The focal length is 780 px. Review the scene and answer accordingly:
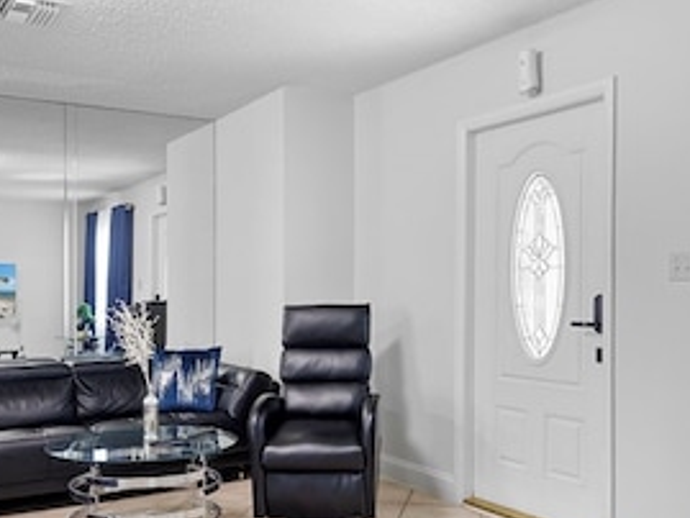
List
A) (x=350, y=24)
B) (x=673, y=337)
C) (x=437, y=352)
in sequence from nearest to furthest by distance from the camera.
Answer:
(x=673, y=337), (x=350, y=24), (x=437, y=352)

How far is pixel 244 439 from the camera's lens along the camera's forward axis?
15.6 ft

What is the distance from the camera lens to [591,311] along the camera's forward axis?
12.5 feet

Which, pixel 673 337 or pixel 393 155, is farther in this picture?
pixel 393 155

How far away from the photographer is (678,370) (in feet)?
10.8

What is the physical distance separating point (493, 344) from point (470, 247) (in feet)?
1.82

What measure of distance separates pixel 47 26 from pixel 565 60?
2.48 metres

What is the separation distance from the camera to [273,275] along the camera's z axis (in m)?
5.08

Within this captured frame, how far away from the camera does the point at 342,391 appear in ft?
14.1

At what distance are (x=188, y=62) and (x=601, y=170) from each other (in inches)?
89.2

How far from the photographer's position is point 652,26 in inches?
137

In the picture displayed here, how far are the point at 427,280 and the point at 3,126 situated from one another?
289 cm

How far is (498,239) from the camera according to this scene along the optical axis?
4333mm

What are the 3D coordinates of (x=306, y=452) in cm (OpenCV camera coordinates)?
(-20, 94, 376)

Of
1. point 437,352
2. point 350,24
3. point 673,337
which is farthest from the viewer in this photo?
point 437,352

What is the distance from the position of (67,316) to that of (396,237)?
2.27 m

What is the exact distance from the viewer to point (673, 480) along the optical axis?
10.8 ft

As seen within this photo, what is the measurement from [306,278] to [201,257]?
104cm

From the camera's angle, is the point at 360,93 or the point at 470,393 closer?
the point at 470,393

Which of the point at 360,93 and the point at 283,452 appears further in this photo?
the point at 360,93

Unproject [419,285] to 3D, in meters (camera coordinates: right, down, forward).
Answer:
(0.43, 0.17, 4.76)

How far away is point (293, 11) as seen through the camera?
372cm

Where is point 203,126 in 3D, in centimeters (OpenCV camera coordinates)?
(-105, -96, 576)
